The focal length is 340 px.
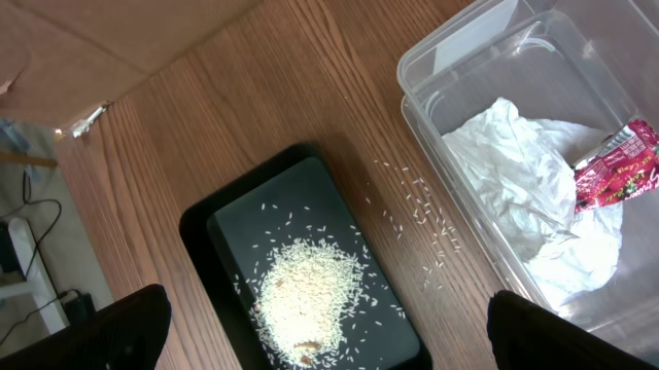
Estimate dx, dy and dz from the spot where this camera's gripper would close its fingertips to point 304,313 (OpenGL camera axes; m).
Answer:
(-0.029, -0.113, -0.287)

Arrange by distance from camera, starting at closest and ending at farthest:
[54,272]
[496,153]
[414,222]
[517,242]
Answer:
1. [517,242]
2. [496,153]
3. [414,222]
4. [54,272]

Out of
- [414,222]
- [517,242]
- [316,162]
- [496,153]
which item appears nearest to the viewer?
[517,242]

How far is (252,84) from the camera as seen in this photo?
41.6 centimetres

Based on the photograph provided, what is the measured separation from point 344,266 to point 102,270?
0.332m

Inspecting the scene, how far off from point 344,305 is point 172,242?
233 mm

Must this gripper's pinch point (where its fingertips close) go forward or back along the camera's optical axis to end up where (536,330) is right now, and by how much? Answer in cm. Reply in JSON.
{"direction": "back", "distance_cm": 2.1}

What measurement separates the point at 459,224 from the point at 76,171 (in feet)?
1.671

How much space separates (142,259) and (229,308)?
14.4cm

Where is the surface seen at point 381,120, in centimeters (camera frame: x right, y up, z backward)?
(5.7, 7.4, -38.0)

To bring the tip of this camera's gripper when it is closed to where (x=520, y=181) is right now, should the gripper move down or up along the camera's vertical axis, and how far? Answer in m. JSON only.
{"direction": "up", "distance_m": 0.038}

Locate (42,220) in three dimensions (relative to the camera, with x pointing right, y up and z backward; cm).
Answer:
(-139.7, -16.8, -160.5)

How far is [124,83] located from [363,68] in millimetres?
314

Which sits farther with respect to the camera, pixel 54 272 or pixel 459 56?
pixel 54 272

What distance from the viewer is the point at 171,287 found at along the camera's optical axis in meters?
0.424

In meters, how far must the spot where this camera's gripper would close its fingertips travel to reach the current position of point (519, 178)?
0.260

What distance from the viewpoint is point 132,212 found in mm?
442

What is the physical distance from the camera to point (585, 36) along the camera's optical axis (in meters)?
0.333

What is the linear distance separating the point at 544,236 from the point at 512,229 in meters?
0.028

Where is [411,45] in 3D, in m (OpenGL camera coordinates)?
(0.091, 0.159, -0.378)

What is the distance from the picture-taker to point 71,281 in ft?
5.077

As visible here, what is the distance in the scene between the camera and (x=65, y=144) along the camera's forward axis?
471 millimetres

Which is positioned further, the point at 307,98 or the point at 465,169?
the point at 307,98

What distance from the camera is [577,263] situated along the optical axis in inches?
11.81

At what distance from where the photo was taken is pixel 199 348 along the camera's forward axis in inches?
16.21

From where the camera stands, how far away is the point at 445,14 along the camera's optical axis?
1.219 feet
